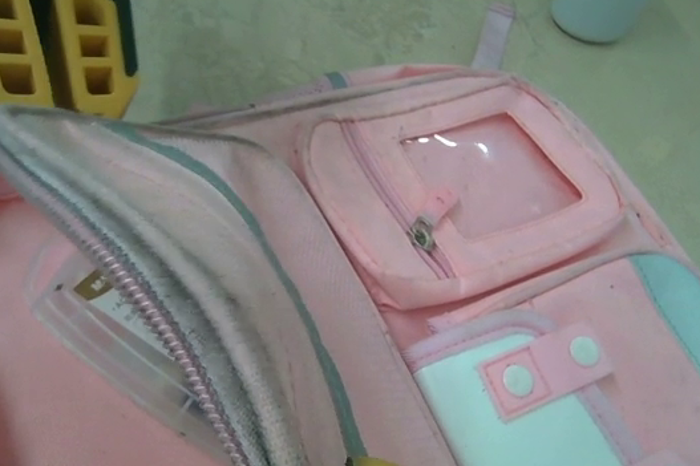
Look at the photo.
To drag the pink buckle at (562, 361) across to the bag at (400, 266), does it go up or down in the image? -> up
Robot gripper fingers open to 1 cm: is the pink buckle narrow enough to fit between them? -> nope
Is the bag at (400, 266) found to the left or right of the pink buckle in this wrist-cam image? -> left
